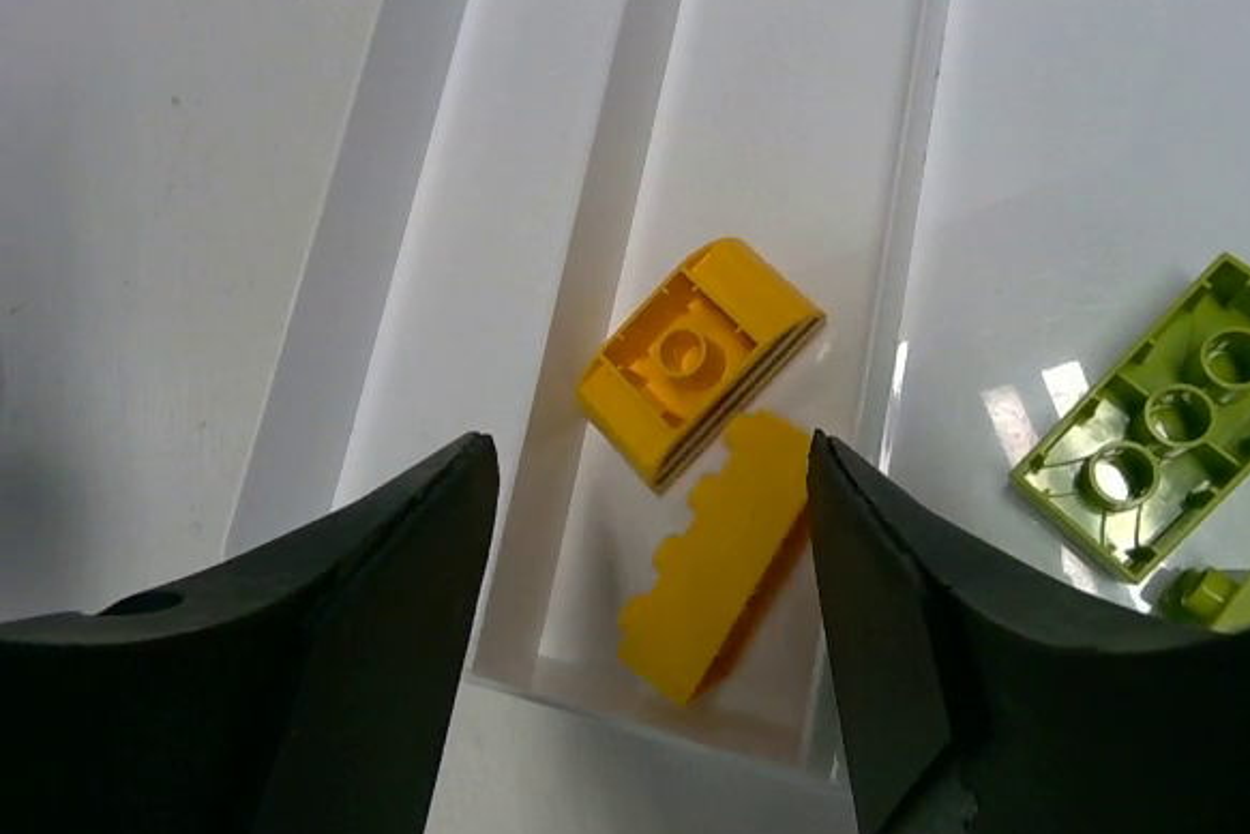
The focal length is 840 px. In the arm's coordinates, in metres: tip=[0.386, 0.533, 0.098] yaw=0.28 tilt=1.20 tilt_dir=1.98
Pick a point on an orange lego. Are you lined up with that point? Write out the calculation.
Orange lego: pixel (682, 365)
Going straight down, the gripper lands at: (713, 486)
Offset right in the picture ≈ -0.011 m
Offset up in the picture ≈ 0.032 m
Picture right, in the arm's axes = (cos(yaw), sin(yaw)) = (cos(0.28), sin(0.28)) = (0.961, 0.276)
Picture up, in the arm's axes = (-sin(yaw), cos(yaw)) = (-0.276, 0.961)
Move = offset right · picture right + offset up · picture up = -0.011 · (0.961, 0.276) + 0.032 · (-0.276, 0.961) = (-0.019, 0.028) m
Goal = tip + move = (0.386, 0.533) + (-0.019, 0.028) = (0.367, 0.561) m
Distance to move = √((-0.019)² + 0.028²) = 0.034 m
Lined up (within 0.02 m)? 0.034 ≥ 0.02, so no
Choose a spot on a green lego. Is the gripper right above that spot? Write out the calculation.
Green lego: pixel (1240, 359)
Going straight down, the gripper lands at: (713, 486)
Offset right in the picture ≈ 0.109 m
Offset up in the picture ≈ 0.024 m
Picture right, in the arm's axes = (cos(yaw), sin(yaw)) = (cos(0.28), sin(0.28)) = (0.961, 0.276)
Picture up, in the arm's axes = (-sin(yaw), cos(yaw)) = (-0.276, 0.961)
Move = offset right · picture right + offset up · picture up = 0.109 · (0.961, 0.276) + 0.024 · (-0.276, 0.961) = (0.098, 0.053) m
Goal = tip + move = (0.386, 0.533) + (0.098, 0.053) = (0.484, 0.586) m
Distance to move = √(0.098² + 0.053²) = 0.111 m
Lined up (within 0.02 m)? 0.111 ≥ 0.02, so no
